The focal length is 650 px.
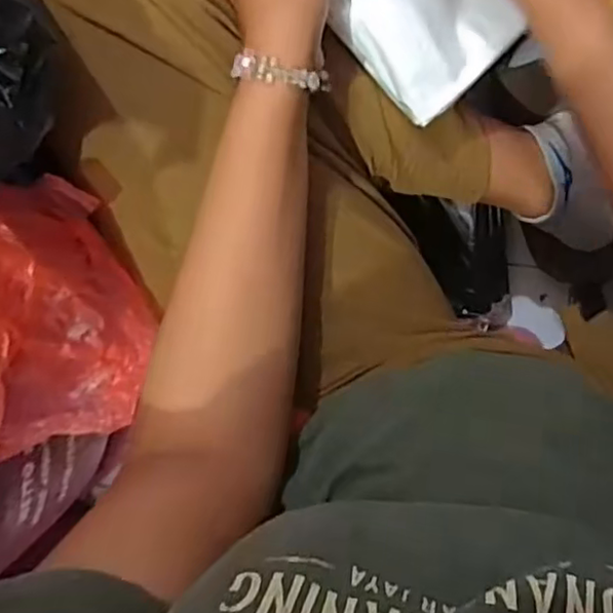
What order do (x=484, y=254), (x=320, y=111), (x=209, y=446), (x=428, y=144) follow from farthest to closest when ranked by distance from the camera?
1. (x=484, y=254)
2. (x=428, y=144)
3. (x=320, y=111)
4. (x=209, y=446)

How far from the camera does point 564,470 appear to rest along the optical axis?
324 mm

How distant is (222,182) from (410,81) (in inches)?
5.49

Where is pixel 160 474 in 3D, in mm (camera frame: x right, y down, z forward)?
(-64, 75, 342)

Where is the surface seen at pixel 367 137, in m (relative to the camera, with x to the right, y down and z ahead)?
(0.042, -0.117, 0.433)

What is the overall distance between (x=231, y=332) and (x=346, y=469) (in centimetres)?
9.2

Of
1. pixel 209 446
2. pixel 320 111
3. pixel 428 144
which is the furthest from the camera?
pixel 428 144

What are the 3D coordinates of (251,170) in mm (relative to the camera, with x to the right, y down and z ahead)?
(-28, -74, 351)

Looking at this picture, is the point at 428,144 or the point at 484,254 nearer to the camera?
the point at 428,144

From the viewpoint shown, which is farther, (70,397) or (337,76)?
(70,397)

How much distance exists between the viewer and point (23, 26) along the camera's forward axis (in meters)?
0.31

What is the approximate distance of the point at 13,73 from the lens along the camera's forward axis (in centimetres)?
29.6

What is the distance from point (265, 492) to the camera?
0.36 metres

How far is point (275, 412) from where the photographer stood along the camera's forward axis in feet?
1.20

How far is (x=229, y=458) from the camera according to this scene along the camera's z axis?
1.160 ft

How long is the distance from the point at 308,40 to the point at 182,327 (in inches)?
6.50

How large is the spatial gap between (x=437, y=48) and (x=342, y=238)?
0.451 ft

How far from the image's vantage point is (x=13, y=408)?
0.45m

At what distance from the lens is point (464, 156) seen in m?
0.45

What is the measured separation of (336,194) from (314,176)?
0.02 metres

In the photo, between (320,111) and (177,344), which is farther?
(320,111)

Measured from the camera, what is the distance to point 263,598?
0.24 metres

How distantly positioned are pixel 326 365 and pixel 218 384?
0.285 ft
